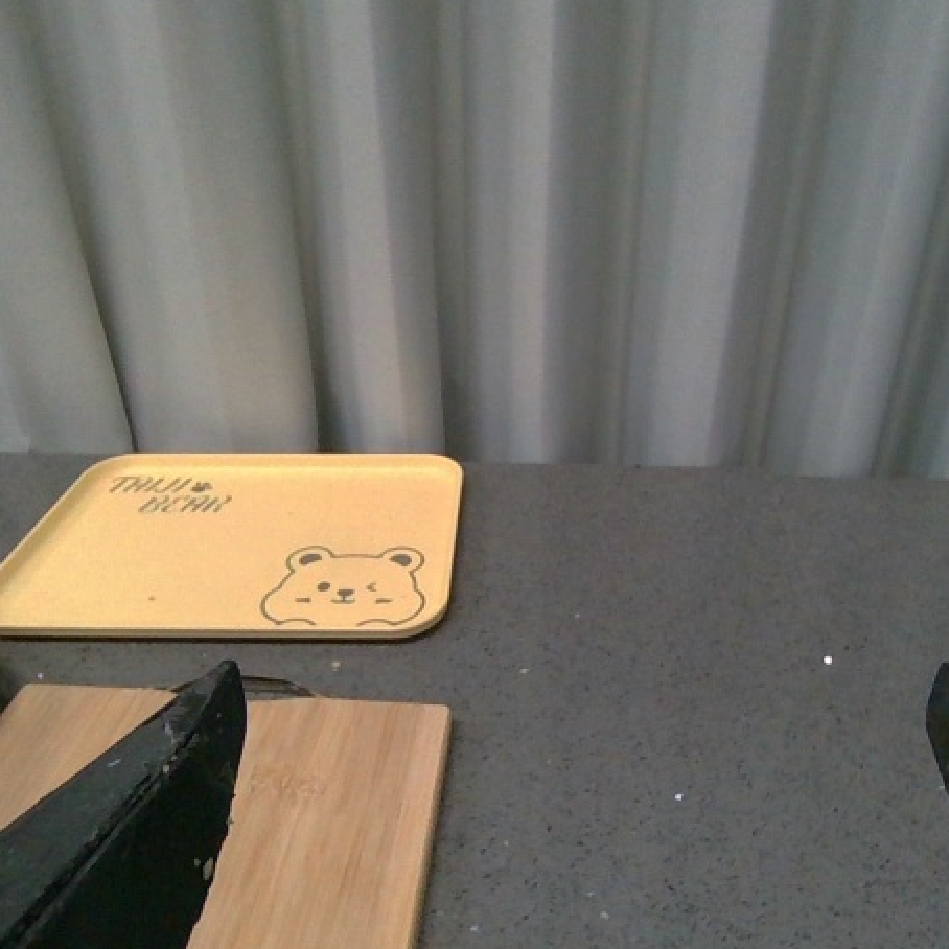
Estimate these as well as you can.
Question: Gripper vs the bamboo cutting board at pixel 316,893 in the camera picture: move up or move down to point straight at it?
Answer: down

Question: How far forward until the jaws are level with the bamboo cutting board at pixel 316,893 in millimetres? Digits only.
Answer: 144

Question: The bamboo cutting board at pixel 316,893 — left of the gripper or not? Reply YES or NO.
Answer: YES

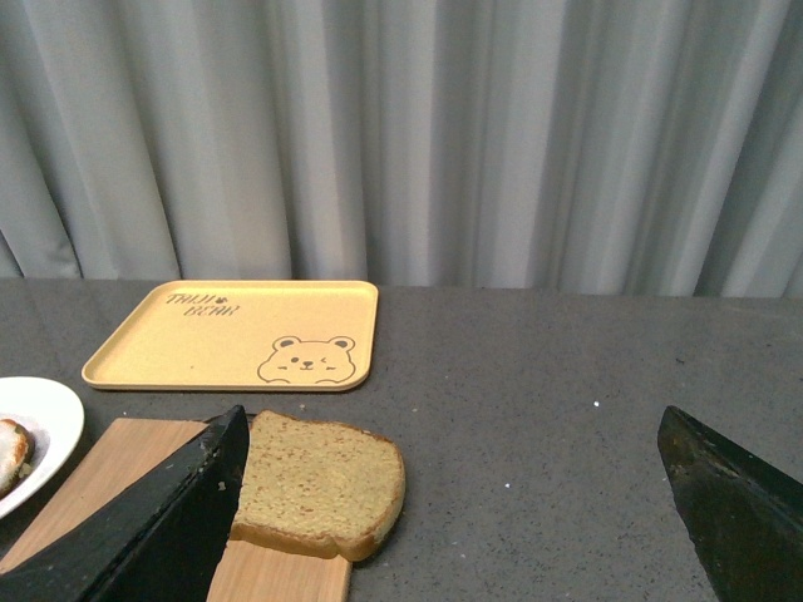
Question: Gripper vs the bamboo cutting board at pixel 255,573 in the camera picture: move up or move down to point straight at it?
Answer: down

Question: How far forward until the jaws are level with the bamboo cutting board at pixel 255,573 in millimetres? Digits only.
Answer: 126

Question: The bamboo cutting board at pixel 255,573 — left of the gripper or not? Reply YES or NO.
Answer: YES

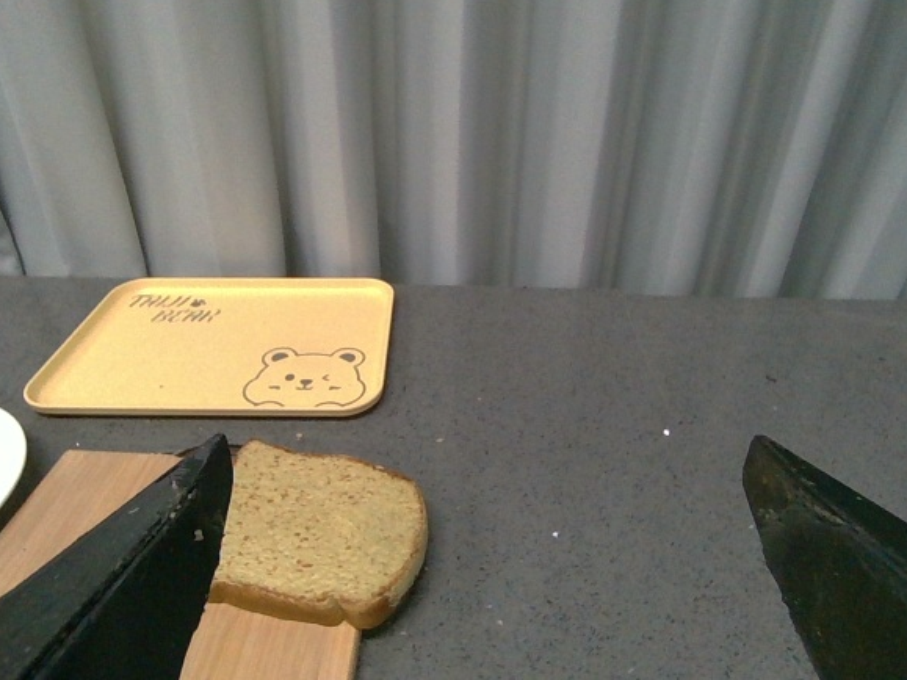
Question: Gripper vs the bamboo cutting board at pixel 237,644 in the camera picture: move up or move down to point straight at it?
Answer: down

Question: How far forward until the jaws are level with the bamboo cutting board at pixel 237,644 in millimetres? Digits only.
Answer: 126

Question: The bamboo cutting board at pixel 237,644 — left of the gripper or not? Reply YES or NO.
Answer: YES

